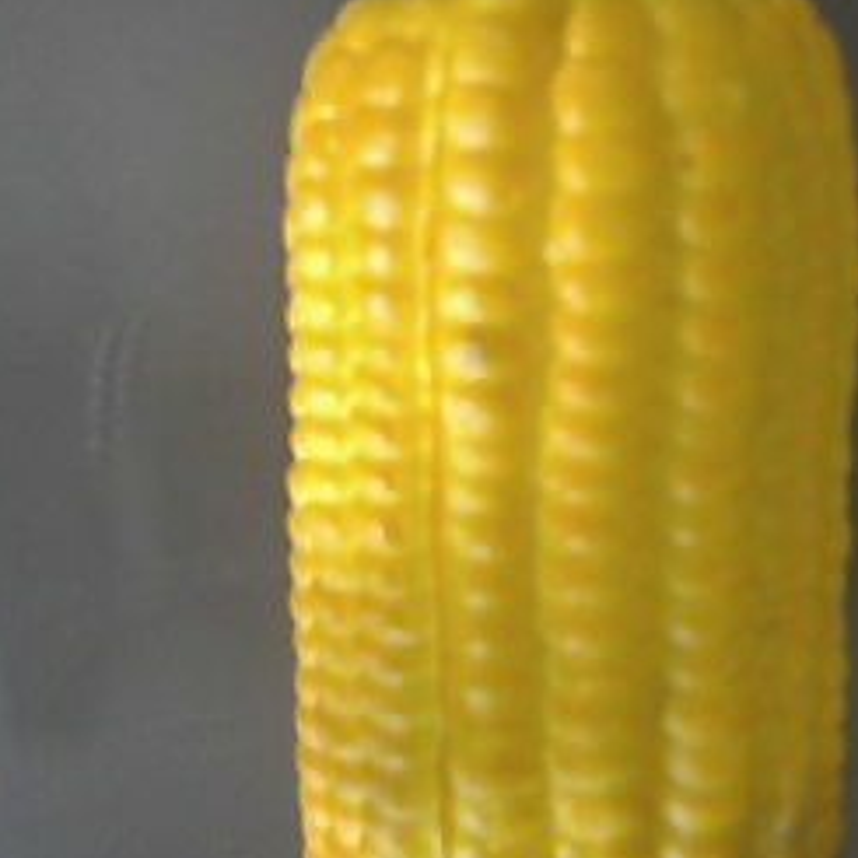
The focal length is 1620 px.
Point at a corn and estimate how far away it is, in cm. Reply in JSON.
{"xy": [576, 194], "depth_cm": 12.4}
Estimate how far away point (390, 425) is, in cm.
13.2
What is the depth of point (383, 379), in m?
0.13
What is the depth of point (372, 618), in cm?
13.5
